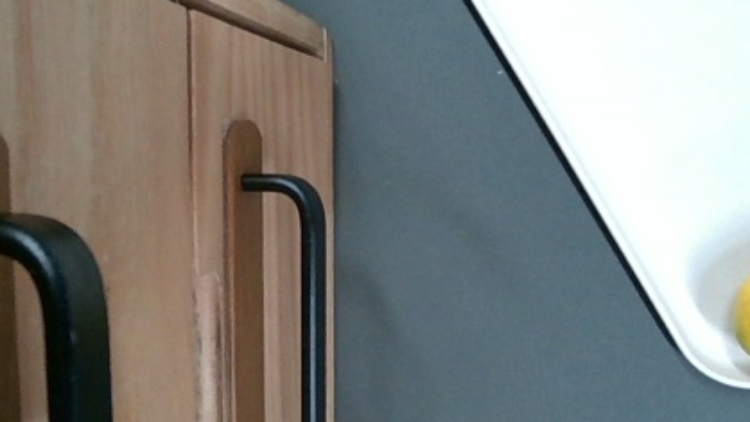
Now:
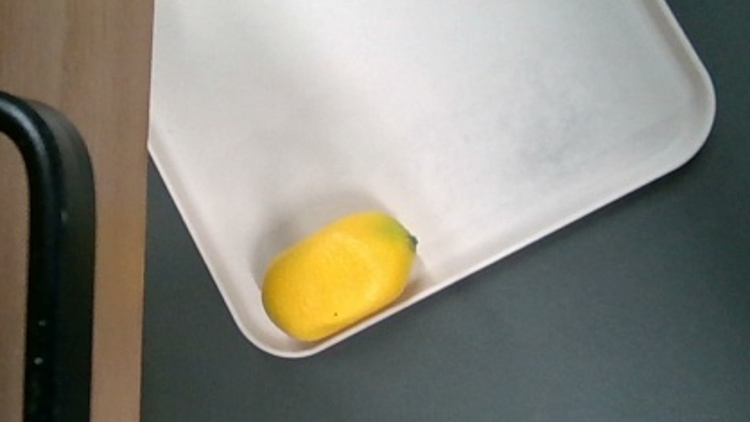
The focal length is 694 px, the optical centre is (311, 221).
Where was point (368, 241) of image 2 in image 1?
out of view
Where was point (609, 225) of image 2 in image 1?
out of view
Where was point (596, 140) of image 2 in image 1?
out of view
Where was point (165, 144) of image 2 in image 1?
[577, 151]
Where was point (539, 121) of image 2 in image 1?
out of view
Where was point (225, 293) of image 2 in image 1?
[658, 315]
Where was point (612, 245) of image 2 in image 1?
out of view
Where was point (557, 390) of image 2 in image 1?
out of view
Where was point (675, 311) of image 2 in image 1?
out of view
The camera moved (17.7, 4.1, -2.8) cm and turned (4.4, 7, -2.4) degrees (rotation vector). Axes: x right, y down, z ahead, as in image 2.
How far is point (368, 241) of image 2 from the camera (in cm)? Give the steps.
Match in image 1: out of view, so can't triangulate
Estimated depth ≈ 33.7 cm
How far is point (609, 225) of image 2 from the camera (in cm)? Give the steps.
Match in image 1: out of view, so can't triangulate
Estimated depth ≈ 34.8 cm
